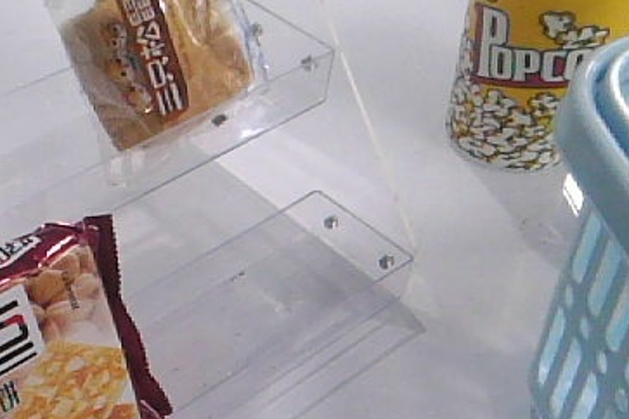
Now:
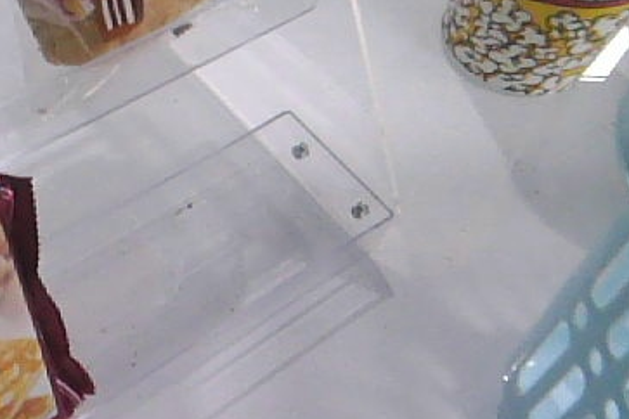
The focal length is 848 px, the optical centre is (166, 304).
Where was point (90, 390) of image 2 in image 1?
[168, 410]
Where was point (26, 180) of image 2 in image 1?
[108, 217]
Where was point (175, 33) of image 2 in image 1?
[215, 122]
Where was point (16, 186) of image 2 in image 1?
[100, 223]
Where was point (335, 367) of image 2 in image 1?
[378, 388]
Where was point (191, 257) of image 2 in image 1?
[247, 311]
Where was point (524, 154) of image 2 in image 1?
[530, 215]
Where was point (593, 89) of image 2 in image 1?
hidden
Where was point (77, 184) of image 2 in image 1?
[148, 265]
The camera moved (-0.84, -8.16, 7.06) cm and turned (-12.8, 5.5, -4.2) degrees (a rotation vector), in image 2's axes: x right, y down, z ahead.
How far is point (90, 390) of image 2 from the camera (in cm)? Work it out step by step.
In image 1: (168, 410)
Lens distortion: small
With the camera's turn undone = (168, 410) rotated by (12.8, -5.5, 4.2) degrees = (85, 217)
Disparity in y = 217 - 390 = -173 px
Pixels from centre = 217 - 304 = -87 px
Depth = (focal length * move down - pixels from centre * move ahead) / disparity = (848 * (-8.16) - (-87) * 7.06) / (-173) = (-6919.68 - (-614.22)) / (-173) = -6305.46 / (-173) = 36.4 cm
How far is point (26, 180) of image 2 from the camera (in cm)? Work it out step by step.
In image 1: (108, 217)
Lens distortion: small
With the camera's turn undone = (108, 217) rotated by (12.8, -5.5, 4.2) degrees = (34, 8)
Disparity in y = 8 - 180 = -172 px
Pixels from centre = 8 - 304 = -296 px
Depth = (focal length * move down - pixels from centre * move ahead) / disparity = (848 * (-8.16) - (-296) * 7.06) / (-172) = (-6919.68 - (-2089.76)) / (-172) = -4829.92 / (-172) = 28.1 cm
